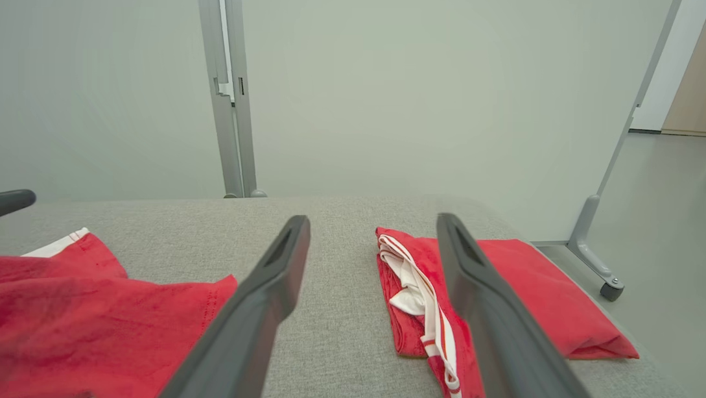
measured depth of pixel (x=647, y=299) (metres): 0.93
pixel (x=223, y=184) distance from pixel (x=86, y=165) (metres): 0.28
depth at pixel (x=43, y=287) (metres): 0.21
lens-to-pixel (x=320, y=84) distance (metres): 0.65
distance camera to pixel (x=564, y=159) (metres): 0.82
